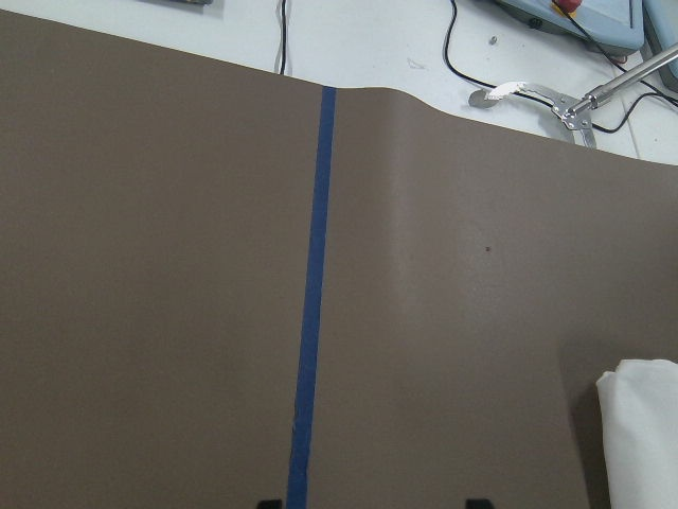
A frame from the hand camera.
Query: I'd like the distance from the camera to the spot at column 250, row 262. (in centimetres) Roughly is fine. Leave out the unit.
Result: 29
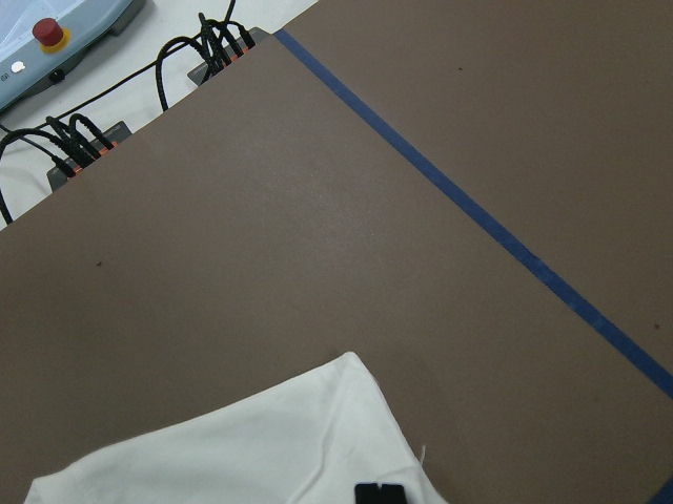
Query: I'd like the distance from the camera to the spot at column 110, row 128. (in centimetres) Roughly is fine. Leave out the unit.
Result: 50
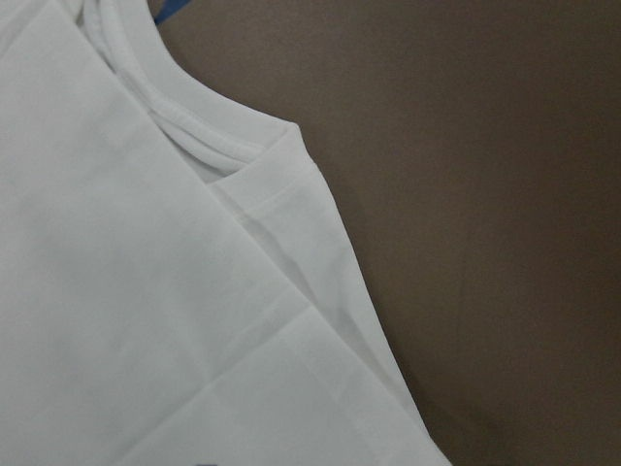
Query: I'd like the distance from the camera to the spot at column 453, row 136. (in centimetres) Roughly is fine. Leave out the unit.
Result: 23
